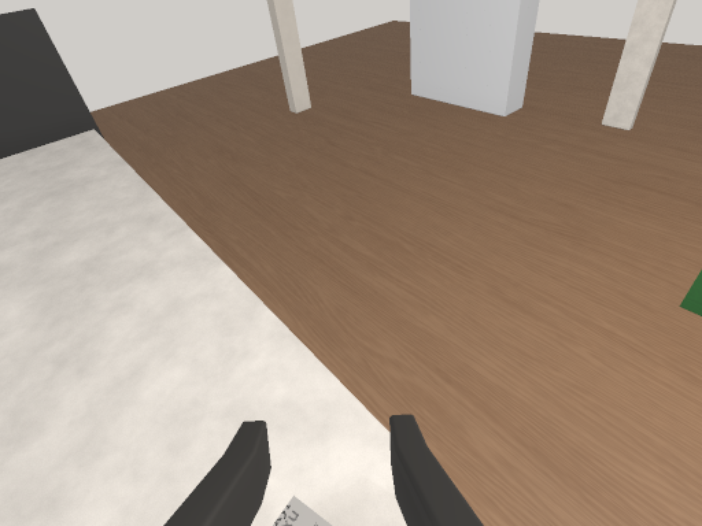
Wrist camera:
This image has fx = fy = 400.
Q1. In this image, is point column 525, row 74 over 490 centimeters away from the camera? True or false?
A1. false

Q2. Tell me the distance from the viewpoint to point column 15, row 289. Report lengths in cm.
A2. 53.1

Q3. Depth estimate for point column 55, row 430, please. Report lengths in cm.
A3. 36.2

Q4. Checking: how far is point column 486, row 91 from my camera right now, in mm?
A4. 2531

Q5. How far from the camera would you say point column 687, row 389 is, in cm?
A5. 105.1

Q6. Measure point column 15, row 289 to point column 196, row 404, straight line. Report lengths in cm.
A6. 35.9

